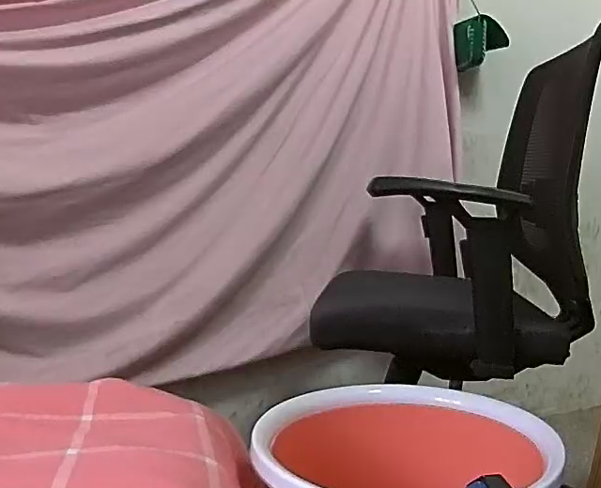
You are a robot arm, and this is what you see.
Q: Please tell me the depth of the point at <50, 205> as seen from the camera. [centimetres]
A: 115.6 centimetres
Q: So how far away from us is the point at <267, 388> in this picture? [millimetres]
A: 1394 millimetres
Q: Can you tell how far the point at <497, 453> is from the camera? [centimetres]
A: 51.9 centimetres
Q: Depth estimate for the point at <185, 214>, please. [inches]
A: 49.7 inches
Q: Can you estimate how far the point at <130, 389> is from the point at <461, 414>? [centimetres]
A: 33.9 centimetres
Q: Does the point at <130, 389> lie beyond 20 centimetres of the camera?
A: Yes
